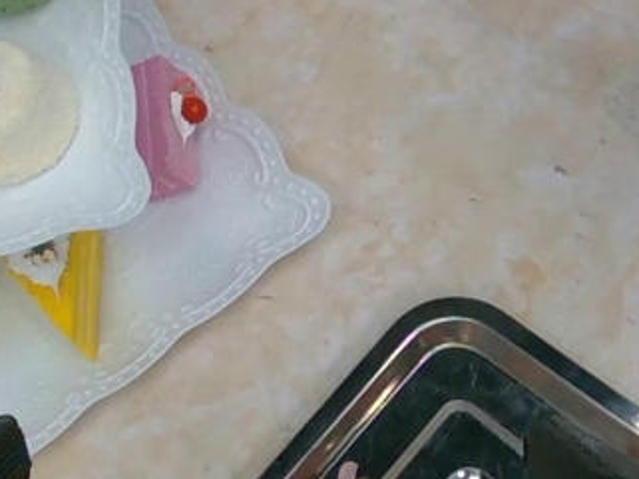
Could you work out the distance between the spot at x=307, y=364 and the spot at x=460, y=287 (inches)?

It comes to 3.2 in.

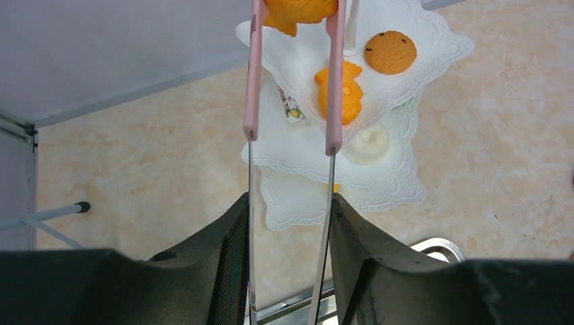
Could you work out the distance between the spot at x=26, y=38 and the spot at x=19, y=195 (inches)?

It comes to 11.1 in.

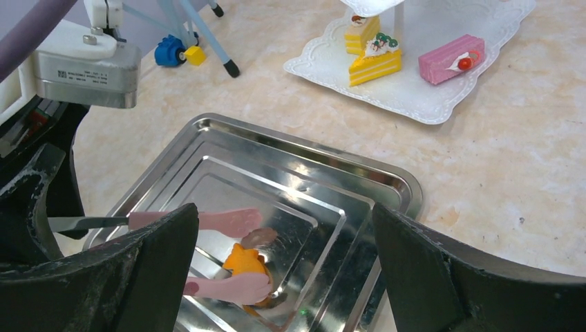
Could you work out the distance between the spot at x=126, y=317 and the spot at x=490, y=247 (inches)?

It comes to 10.9 in.

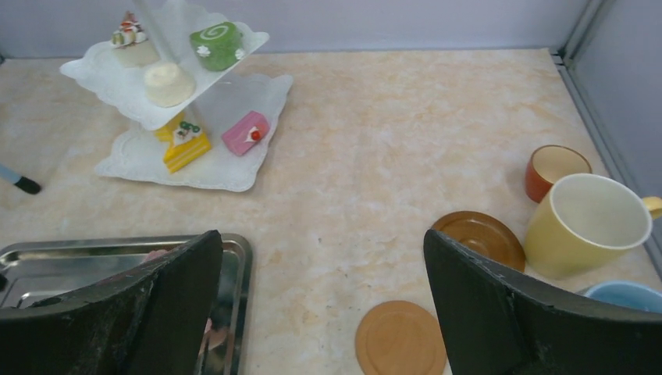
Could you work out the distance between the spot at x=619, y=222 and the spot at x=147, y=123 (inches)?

It comes to 19.4 in.

